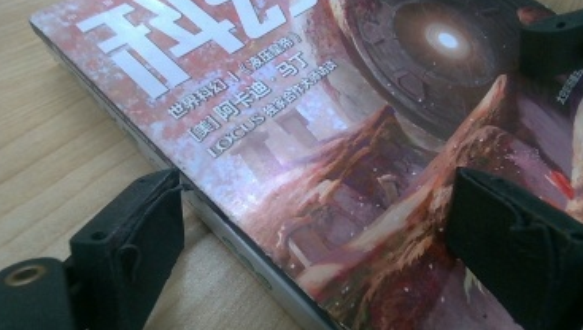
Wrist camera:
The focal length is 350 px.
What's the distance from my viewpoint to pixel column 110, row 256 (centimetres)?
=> 5.9 cm.
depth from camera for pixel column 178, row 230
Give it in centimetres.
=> 8.4 cm.
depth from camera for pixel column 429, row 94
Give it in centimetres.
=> 12.8 cm.
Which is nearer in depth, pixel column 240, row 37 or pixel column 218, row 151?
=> Pixel column 218, row 151.
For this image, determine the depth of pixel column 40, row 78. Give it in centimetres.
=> 12.5 cm.
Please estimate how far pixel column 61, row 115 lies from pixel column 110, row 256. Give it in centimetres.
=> 8.6 cm.
